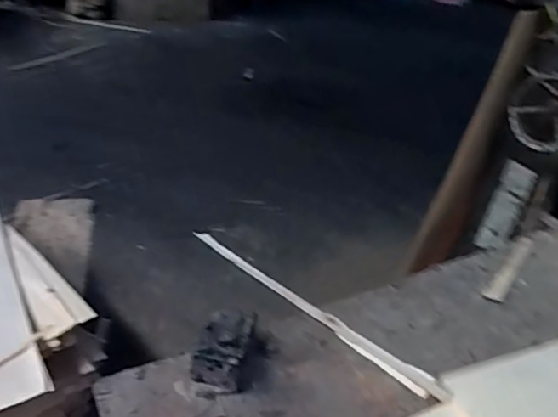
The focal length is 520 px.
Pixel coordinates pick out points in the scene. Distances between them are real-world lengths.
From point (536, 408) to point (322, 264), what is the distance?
5.473 feet

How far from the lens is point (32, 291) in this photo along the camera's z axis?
4.308ft

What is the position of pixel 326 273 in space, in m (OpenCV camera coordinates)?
(0.211, 0.294, 2.337)

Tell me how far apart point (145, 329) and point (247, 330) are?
1106 mm

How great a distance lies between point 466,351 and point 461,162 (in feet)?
2.04

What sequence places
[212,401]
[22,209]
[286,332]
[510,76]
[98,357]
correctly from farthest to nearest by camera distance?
[22,209]
[98,357]
[510,76]
[286,332]
[212,401]

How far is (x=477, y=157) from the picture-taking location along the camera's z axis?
1.31 m

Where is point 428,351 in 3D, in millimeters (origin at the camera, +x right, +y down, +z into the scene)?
(234, 225, 821)

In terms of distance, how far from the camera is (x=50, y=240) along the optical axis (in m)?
2.19

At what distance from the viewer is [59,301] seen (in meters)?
1.29

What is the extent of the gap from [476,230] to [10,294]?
1188mm

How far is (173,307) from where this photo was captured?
6.064ft

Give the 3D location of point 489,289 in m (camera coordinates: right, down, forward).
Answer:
(0.377, 0.145, 0.942)

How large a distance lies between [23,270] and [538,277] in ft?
4.01

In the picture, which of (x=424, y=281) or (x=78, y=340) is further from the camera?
(x=78, y=340)

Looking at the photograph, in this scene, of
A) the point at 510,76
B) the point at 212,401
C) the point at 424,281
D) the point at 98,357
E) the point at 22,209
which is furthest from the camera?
the point at 22,209

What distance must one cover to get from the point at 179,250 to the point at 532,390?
5.119 feet

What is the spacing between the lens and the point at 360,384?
2.457 feet

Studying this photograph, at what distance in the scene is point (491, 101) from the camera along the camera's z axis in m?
1.20

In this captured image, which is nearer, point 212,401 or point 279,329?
point 212,401

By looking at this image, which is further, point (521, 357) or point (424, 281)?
point (424, 281)

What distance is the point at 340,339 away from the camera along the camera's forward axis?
2.676 feet

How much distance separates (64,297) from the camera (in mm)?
1300
